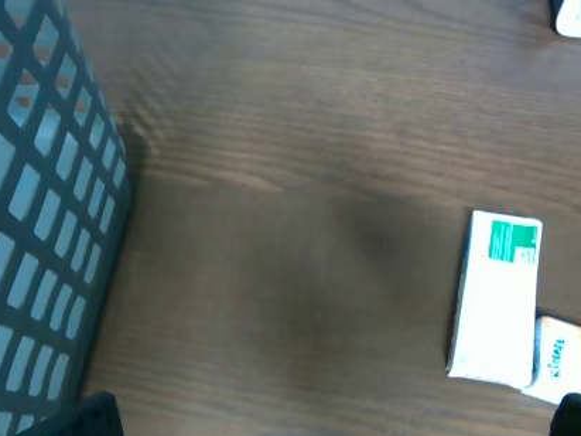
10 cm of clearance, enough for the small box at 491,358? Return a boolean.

True

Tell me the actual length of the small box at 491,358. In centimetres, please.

Roughly 12.2 cm.

